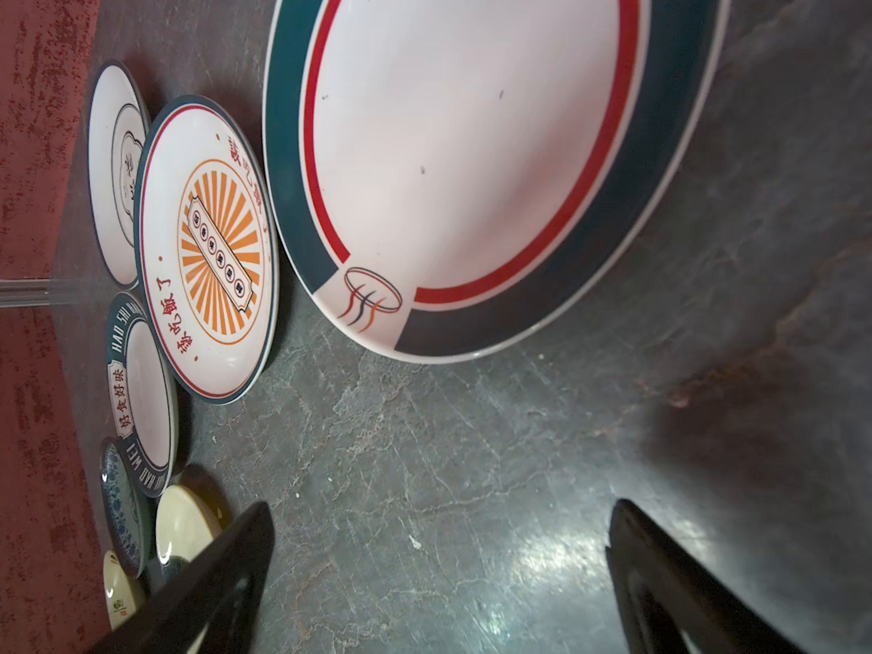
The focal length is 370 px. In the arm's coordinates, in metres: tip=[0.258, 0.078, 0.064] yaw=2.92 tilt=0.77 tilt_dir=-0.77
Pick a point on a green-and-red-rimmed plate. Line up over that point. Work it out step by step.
Green-and-red-rimmed plate: at (463, 137)
Where the gripper would land: (523, 450)
Offset right in the image: about -0.022 m
Offset up in the image: about 0.106 m
Image right, in the arm's axes = (cos(yaw), sin(yaw)) = (cos(2.92), sin(2.92)) = (-0.976, 0.220)
Image up, in the arm's axes = (-sin(yaw), cos(yaw)) = (-0.220, -0.976)
Move = offset right * image right + offset up * image up = -0.022 * (-0.976, 0.220) + 0.106 * (-0.220, -0.976) = (-0.002, -0.108) m
New position = tip + move = (0.258, 0.078) + (-0.002, -0.108) = (0.256, -0.030) m
Distance to move = sqrt((-0.002)^2 + (-0.108)^2) = 0.108 m
Already lined up (within 0.02 m)? 0.108 >= 0.02, so no
